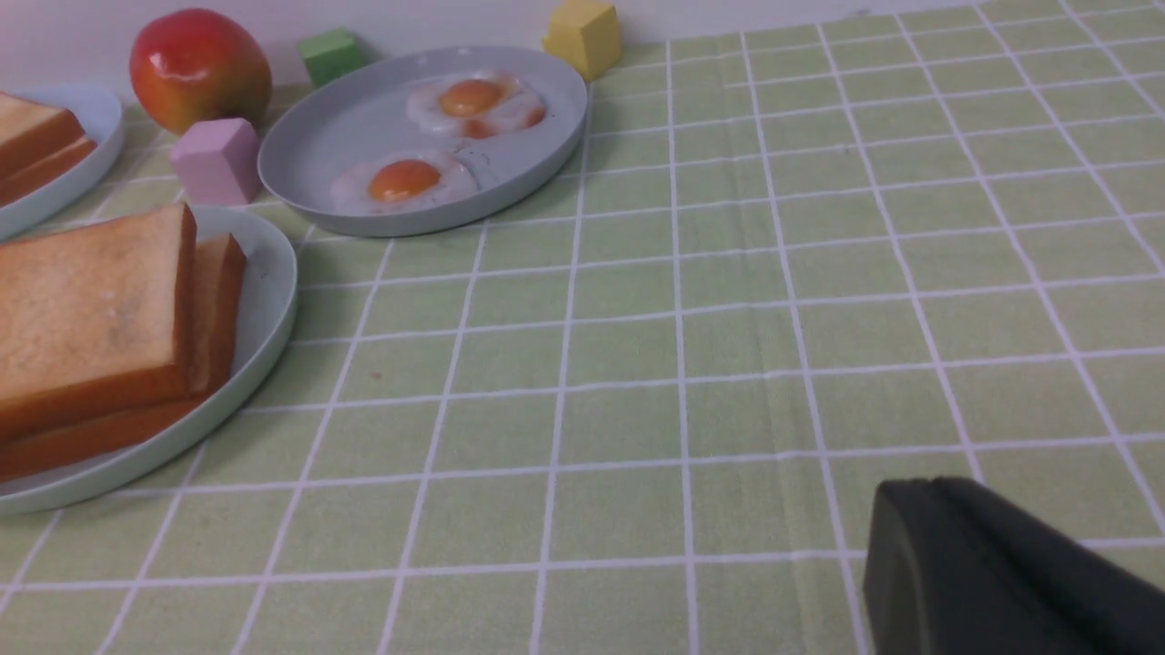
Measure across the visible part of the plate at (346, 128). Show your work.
True span ~ 18.2 cm
Edge pixels: (261, 178), (587, 108)
Span in pixels = sqrt((587 - 261)**2 + (178 - 108)**2) = 333 px
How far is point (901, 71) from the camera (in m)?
0.471
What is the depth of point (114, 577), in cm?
29.1
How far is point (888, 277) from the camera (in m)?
0.348
